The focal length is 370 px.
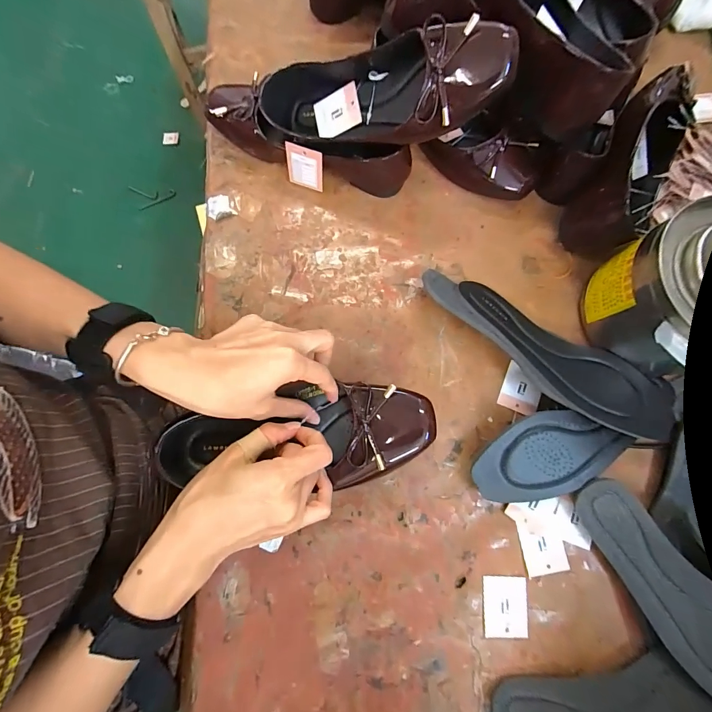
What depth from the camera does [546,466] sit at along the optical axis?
345 millimetres

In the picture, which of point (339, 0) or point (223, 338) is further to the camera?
point (339, 0)

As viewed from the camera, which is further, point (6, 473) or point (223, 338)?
point (223, 338)

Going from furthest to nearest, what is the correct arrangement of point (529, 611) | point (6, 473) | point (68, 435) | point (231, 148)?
point (231, 148), point (529, 611), point (68, 435), point (6, 473)

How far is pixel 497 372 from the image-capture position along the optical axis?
1.272 ft

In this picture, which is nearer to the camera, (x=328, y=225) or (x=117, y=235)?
(x=328, y=225)

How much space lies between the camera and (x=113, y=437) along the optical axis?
0.334 m

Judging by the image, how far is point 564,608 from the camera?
346 mm

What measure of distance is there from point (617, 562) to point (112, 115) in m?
1.722

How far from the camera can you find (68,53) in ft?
4.406

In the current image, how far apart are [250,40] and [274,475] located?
52.0cm

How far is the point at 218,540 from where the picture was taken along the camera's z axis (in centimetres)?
25.6

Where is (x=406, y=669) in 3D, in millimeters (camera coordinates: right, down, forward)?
(45, 281, 332)

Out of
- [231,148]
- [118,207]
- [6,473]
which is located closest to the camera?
[6,473]

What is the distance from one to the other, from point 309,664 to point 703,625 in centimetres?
33.5

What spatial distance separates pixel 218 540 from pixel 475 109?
1.301 ft

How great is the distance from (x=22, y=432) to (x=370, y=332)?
0.928 feet

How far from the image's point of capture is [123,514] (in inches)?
11.93

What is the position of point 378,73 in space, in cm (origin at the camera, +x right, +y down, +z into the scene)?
(2.1, -26.6, 34.8)

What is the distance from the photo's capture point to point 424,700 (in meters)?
0.326

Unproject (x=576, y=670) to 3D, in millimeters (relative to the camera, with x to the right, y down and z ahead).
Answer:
(198, 283, 333)

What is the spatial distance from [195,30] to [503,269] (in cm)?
137.7

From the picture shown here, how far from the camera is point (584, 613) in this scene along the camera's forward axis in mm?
343
